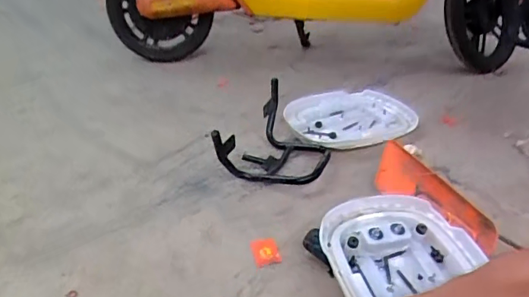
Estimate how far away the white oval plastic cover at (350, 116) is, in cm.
134.0
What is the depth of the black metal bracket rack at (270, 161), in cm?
111.9
